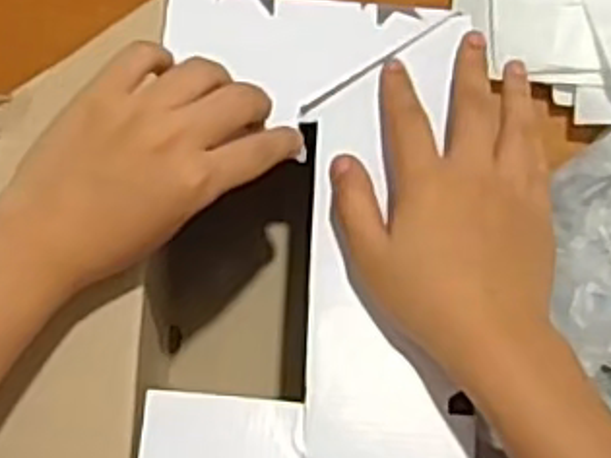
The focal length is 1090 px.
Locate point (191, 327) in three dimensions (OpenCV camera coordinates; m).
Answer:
(-0.063, 0.054, 0.594)

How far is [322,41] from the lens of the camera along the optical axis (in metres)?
0.526

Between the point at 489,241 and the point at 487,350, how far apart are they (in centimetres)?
4.6

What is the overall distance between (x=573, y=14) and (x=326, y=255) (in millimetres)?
237

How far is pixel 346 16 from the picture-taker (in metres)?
0.530

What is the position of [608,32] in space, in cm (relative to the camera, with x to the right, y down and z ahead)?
(16.8, -11.0, 62.2)

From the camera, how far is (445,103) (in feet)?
1.697

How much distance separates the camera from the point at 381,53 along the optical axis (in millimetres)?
525

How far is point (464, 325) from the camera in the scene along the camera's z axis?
0.454 m

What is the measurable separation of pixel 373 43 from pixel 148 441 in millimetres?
216

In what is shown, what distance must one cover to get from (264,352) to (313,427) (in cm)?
12.0

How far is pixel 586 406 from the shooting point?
436mm

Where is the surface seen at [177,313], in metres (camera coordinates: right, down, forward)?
(-0.071, 0.047, 0.594)

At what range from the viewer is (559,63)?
0.630 m

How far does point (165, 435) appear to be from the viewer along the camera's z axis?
46.6 cm

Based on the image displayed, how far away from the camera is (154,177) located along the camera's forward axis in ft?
1.428

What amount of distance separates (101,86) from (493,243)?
178 millimetres

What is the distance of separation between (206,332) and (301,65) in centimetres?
16.1
